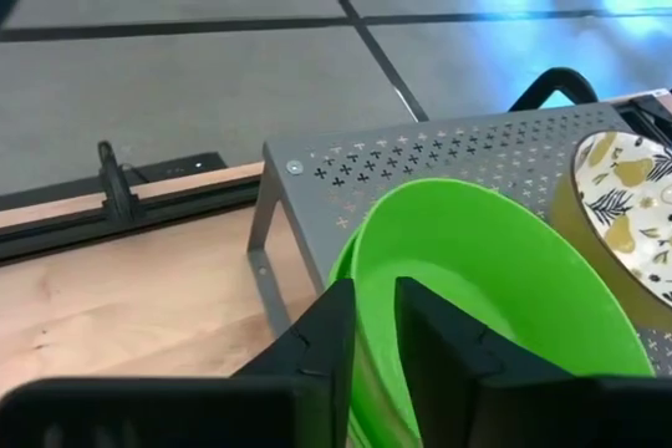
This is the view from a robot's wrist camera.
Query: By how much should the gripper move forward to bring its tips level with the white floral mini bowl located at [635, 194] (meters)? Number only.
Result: 0.152
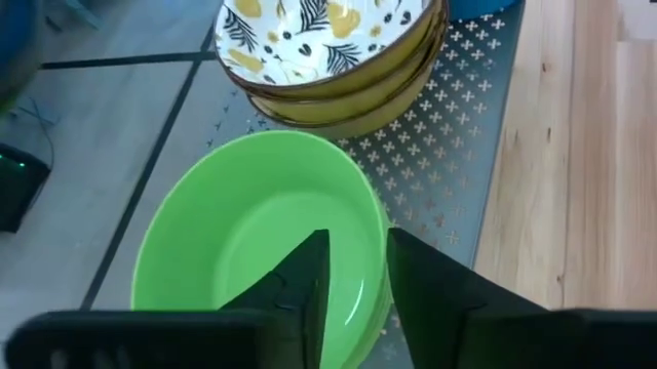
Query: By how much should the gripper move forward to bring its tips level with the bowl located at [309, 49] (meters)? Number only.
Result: 0.133
